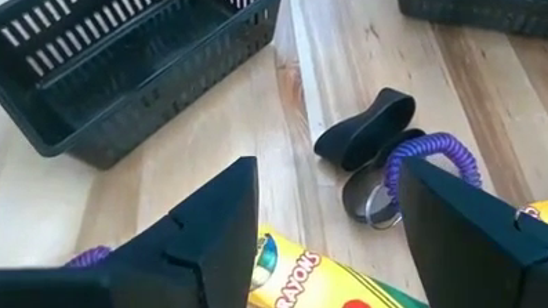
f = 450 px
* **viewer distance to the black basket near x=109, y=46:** 12 in
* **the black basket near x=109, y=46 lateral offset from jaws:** 5 in left
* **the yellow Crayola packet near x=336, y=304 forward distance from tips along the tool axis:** 2 in
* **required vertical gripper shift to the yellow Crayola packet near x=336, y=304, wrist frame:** 4 in down
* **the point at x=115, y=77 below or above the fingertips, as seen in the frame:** above
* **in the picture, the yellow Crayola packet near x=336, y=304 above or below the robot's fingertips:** below
